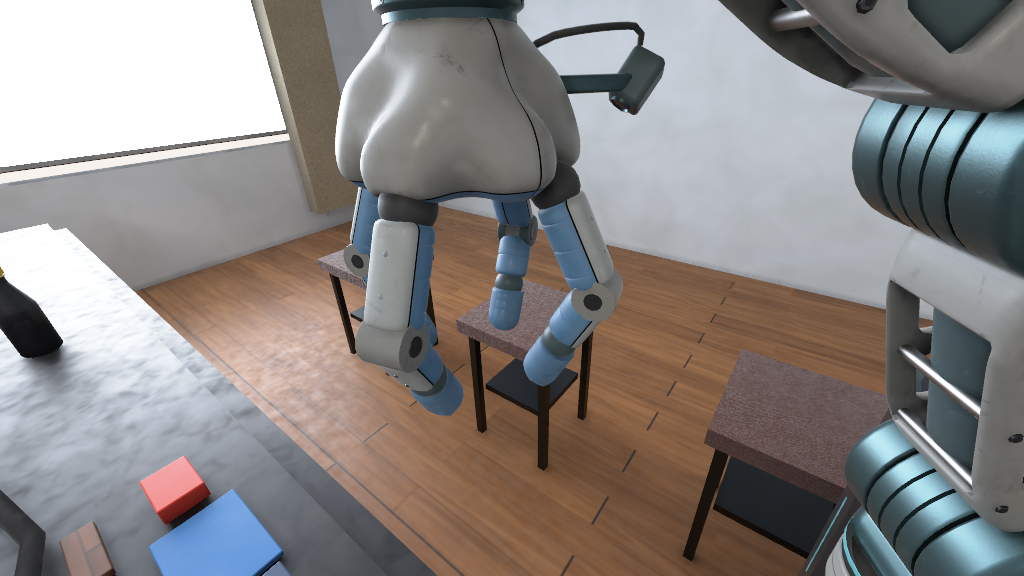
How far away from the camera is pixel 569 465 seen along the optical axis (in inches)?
60.18

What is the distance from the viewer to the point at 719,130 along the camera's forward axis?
2.543 metres

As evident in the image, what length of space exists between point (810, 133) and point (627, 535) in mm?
2322

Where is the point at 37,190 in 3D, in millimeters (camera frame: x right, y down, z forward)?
(-2774, -570, 2385)

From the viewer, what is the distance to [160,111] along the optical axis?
2.740 meters

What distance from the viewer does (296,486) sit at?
0.531 metres

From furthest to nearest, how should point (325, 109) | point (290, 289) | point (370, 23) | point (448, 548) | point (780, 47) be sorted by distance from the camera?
point (370, 23) → point (325, 109) → point (290, 289) → point (448, 548) → point (780, 47)

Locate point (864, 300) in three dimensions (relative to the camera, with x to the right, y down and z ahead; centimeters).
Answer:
(210.8, 7.5, 244.0)

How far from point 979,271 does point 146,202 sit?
3.800m

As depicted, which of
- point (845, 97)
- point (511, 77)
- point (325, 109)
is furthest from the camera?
point (325, 109)

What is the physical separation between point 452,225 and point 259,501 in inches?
136.49

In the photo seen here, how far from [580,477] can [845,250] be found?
214.3cm

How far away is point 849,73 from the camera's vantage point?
0.602 ft

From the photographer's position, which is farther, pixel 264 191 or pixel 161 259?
pixel 264 191

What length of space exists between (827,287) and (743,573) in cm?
203.0

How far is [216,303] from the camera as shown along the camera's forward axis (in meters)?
2.680

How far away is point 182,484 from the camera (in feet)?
1.673

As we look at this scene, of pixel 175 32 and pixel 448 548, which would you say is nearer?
pixel 448 548

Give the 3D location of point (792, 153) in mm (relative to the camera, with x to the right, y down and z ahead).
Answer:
(1628, -780, 2367)

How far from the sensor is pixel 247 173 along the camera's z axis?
3224 mm

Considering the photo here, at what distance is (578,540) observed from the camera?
4.226ft

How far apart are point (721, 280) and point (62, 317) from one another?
305.4 cm

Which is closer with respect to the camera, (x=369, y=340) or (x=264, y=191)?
(x=369, y=340)
